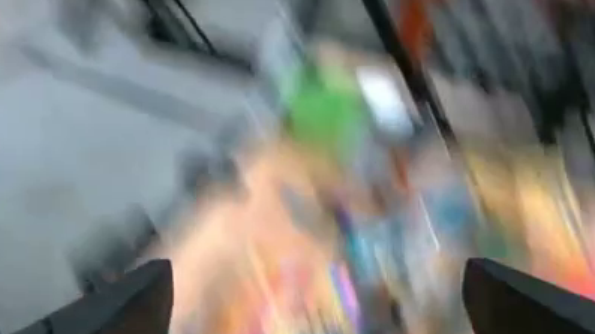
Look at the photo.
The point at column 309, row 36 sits 68.4 cm from the camera.
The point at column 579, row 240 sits 51.7 cm from the camera.
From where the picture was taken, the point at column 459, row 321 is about 43.5 cm away.
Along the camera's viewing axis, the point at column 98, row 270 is 36.6 cm out.
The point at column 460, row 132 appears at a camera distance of 67.8 cm.
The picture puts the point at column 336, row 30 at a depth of 67.8 cm.
